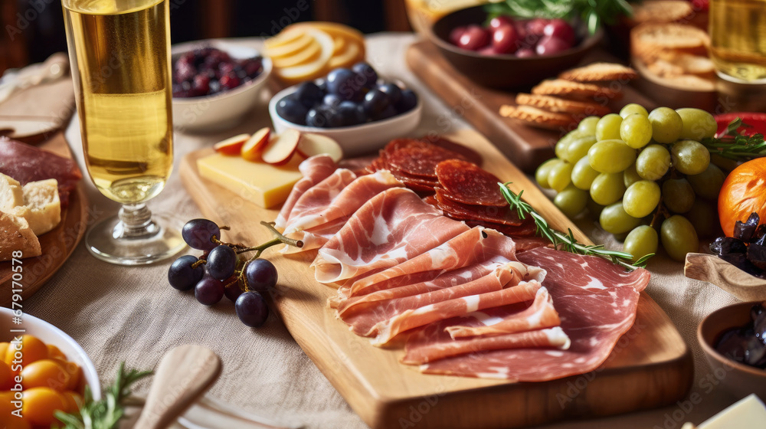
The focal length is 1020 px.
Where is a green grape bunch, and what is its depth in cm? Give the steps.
Location: (640, 177)
Edge pixels: (542, 163), (717, 195)
Apparent span = sqrt((717 - 542)**2 + (195 - 163)**2) = 178 px
Real span ~ 11.3 cm
Distance = focal length * real span / apparent span = 1020 * 11.3 / 178 = 64.8 cm
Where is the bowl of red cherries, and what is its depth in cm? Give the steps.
Location: (509, 46)
Edge pixels: (430, 38), (590, 49)
Apparent span = sqrt((590 - 430)**2 + (49 - 38)**2) = 160 px
Real span ~ 13.3 cm
Distance = focal length * real span / apparent span = 1020 * 13.3 / 160 = 84.8 cm
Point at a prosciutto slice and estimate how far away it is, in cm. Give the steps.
Location: (580, 315)
Edge pixels: (428, 373), (646, 270)
Apparent span = sqrt((646 - 428)**2 + (373 - 270)**2) = 241 px
Real span ~ 13.7 cm
Distance = focal length * real span / apparent span = 1020 * 13.7 / 241 = 58.0 cm
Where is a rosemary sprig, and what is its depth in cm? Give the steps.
Location: (568, 237)
Edge pixels: (498, 183), (642, 267)
Apparent span = sqrt((642 - 498)**2 + (267 - 183)**2) = 167 px
Real span ~ 10.5 cm
Distance = focal length * real span / apparent span = 1020 * 10.5 / 167 = 64.1 cm
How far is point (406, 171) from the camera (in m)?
0.70
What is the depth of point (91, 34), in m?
0.61
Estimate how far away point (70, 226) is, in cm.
68.7
